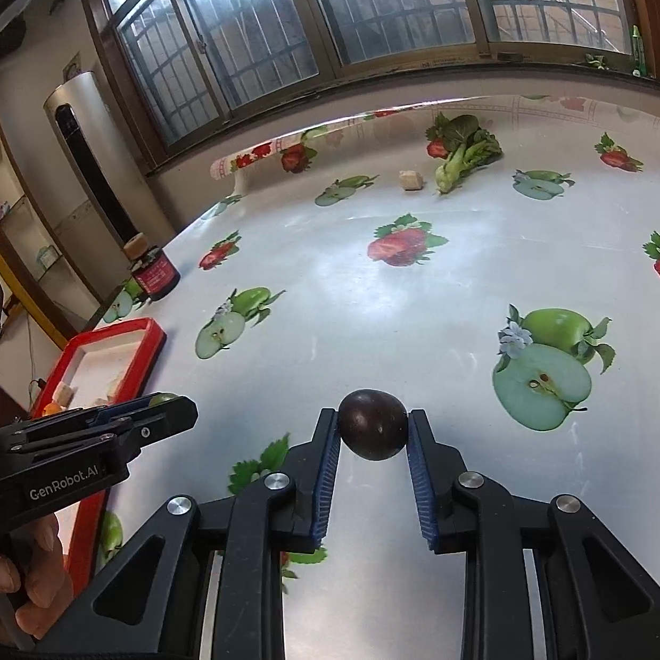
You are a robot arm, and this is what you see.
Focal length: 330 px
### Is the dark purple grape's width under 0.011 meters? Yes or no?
no

